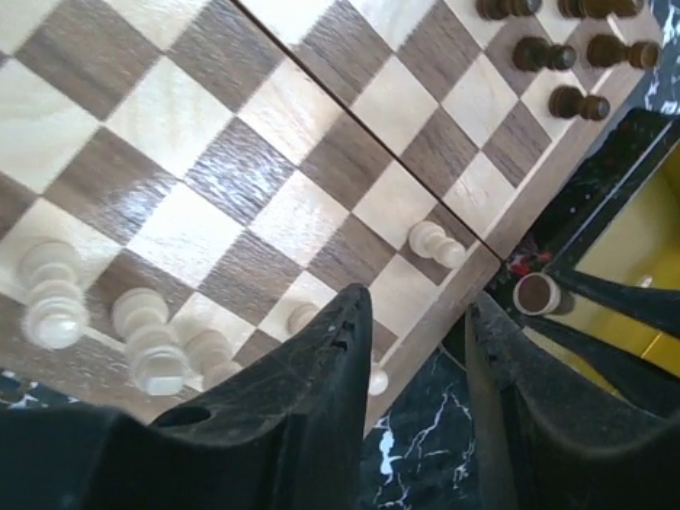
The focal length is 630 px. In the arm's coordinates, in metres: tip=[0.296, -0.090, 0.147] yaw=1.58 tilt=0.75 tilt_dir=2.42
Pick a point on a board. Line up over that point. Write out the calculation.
Board: at (127, 119)
Going straight down, the gripper lands at: (269, 187)
Gap right in the image: about -0.045 m
Gap up in the image: about 0.030 m
Image right, in the arm's axes = (cos(yaw), sin(yaw)) = (cos(1.58), sin(1.58)) = (-0.009, 1.000)
Image up, in the arm's axes = (-sin(yaw), cos(yaw)) = (-1.000, -0.009)
Move = gap right * image right + gap up * image up = -0.045 * (-0.009, 1.000) + 0.030 * (-1.000, -0.009) = (-0.030, -0.045) m
Target = tip + move = (0.296, -0.090) + (-0.030, -0.045) = (0.266, -0.135) m
Length of the move = sqrt((-0.030)^2 + (-0.045)^2) = 0.054 m
Lined up before moving (within 0.02 m)? 0.054 >= 0.02, so no
